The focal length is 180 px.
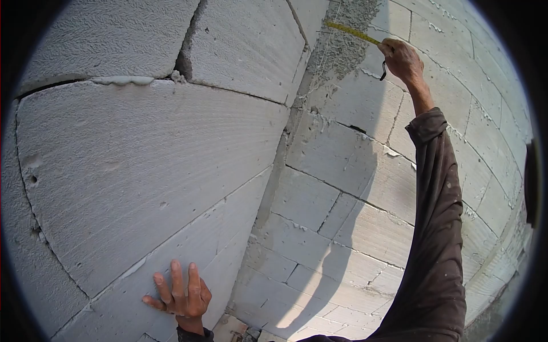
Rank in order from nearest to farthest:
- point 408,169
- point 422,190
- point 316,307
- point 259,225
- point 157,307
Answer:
1. point 157,307
2. point 422,190
3. point 408,169
4. point 259,225
5. point 316,307

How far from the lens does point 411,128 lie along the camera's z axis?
24.5 cm

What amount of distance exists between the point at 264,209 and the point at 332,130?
0.41 m

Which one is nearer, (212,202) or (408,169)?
(212,202)

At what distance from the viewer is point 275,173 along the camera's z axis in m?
0.63

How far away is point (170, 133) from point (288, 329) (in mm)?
1573

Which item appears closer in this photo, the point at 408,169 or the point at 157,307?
the point at 157,307

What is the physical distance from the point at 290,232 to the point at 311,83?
57.1 centimetres

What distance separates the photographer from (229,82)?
189 millimetres

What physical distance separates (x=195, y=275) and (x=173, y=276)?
4.7 cm

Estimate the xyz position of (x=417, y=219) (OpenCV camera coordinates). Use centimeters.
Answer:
(27.8, 6.7, 24.0)

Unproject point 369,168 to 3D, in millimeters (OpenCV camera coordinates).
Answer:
(324, -50, 507)

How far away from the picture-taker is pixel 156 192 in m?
0.16

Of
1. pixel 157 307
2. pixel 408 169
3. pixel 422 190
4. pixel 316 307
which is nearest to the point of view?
pixel 157 307

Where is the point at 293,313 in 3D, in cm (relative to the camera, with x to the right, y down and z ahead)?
(15.6, 87.0, 94.2)

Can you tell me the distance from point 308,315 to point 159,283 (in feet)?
3.64

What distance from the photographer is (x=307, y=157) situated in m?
0.57

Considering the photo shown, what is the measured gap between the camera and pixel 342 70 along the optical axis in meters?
0.43

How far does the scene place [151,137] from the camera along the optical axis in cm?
12.5

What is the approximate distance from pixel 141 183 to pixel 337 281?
34.77 inches

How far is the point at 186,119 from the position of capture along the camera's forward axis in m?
0.16

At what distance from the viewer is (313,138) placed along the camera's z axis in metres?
0.54
